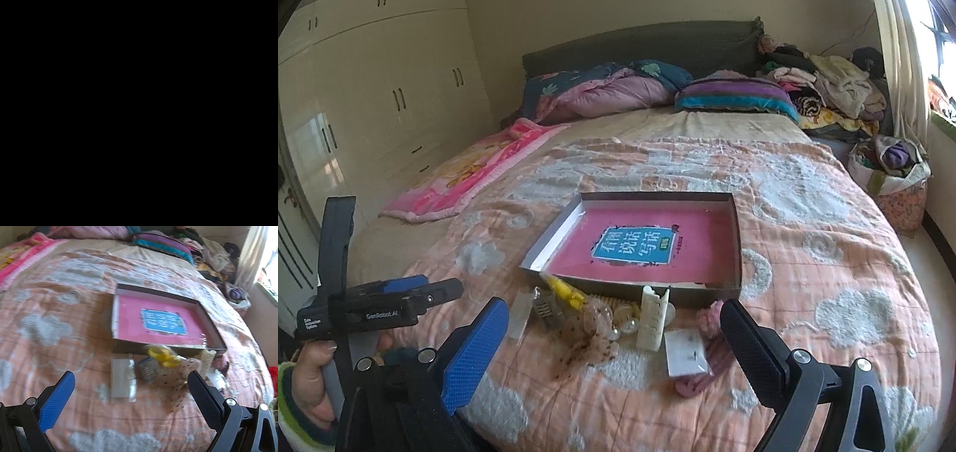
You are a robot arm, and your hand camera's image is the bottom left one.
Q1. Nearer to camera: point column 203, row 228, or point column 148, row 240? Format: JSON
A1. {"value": "point column 148, row 240"}

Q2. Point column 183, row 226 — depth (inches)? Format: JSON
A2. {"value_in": 56.3}

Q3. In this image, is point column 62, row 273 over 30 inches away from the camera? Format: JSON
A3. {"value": false}

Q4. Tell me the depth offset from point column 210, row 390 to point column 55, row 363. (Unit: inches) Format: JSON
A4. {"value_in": 5.4}

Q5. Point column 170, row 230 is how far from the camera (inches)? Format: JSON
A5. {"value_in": 60.5}

